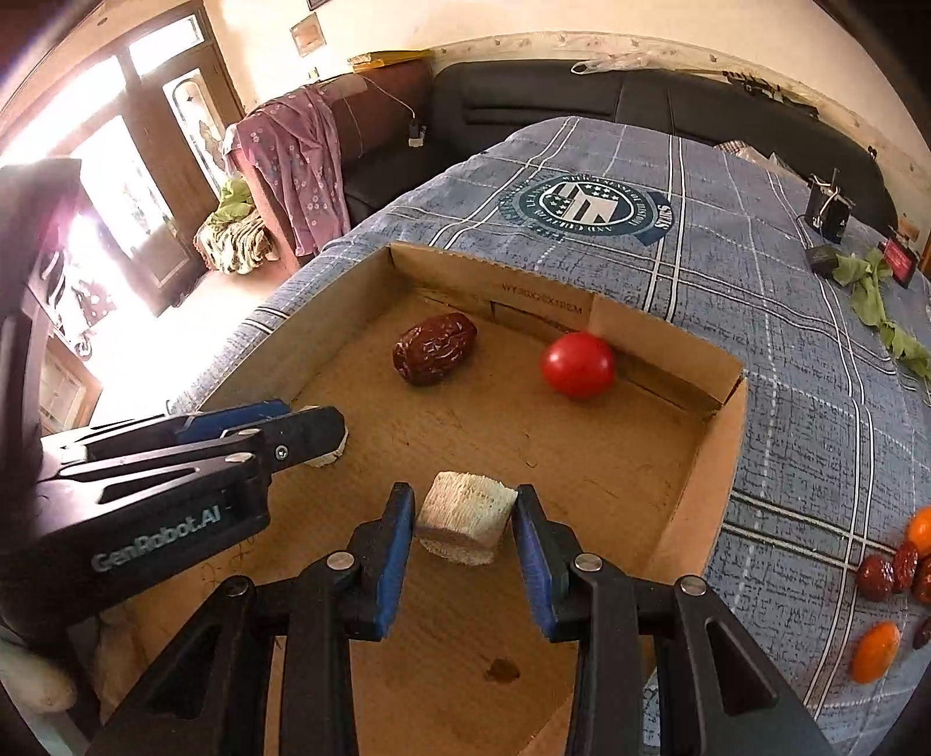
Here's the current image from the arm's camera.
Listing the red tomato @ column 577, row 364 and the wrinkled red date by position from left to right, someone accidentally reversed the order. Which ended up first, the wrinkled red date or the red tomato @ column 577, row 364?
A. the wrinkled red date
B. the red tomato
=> B.
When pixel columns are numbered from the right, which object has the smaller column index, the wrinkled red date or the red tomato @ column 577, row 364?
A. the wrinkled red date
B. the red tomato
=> B.
